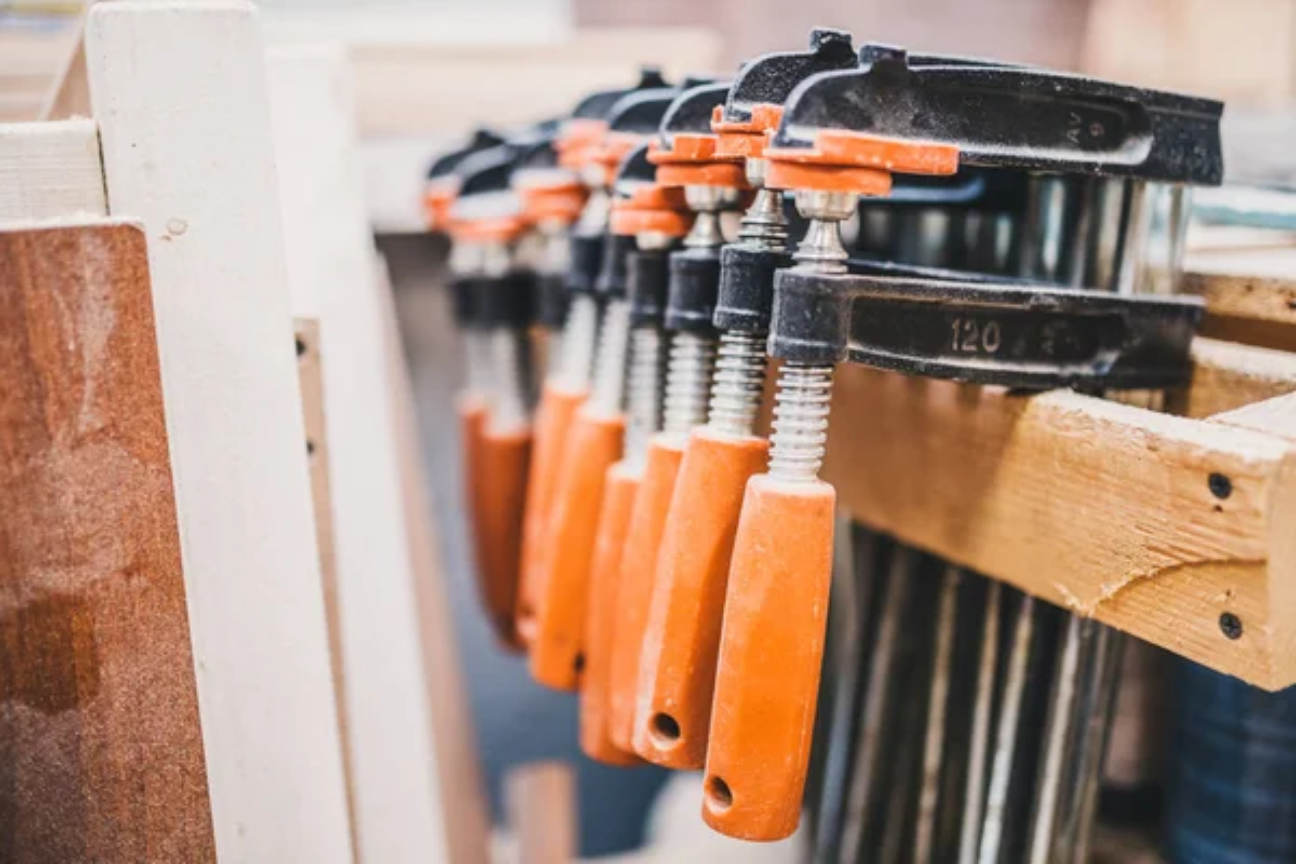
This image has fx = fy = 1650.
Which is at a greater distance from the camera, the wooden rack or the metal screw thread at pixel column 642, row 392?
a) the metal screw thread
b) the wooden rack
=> a
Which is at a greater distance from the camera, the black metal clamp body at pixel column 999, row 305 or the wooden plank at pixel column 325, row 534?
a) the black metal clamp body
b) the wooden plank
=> b
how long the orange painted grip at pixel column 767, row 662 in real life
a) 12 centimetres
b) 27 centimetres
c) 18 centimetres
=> a
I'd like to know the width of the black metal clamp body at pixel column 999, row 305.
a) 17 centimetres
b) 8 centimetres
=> a
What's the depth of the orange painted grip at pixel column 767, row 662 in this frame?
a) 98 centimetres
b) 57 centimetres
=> b
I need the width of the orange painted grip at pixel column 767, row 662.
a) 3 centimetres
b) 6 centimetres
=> a
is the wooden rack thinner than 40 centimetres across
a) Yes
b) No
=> a
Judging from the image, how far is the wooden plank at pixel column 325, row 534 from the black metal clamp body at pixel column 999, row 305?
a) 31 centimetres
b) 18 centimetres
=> a
